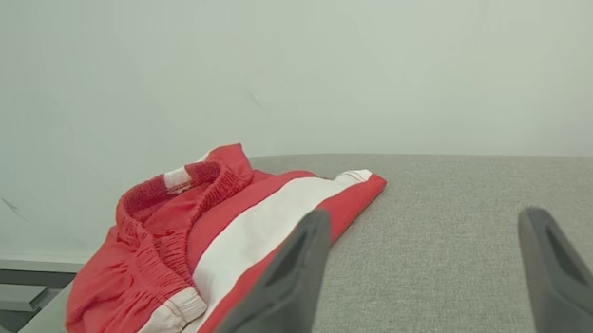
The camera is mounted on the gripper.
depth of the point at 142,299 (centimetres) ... 27
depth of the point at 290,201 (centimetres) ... 36
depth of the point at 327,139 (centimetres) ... 67
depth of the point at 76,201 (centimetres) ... 84
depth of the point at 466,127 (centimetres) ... 60
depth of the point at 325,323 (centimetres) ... 27
